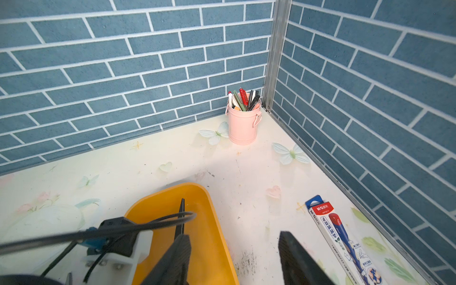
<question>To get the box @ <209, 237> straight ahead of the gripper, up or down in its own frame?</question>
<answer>down</answer>
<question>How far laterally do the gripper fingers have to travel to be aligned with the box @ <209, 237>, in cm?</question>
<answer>4.3 cm to the left</answer>
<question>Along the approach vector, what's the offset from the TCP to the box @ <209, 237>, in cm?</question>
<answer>15.7 cm</answer>
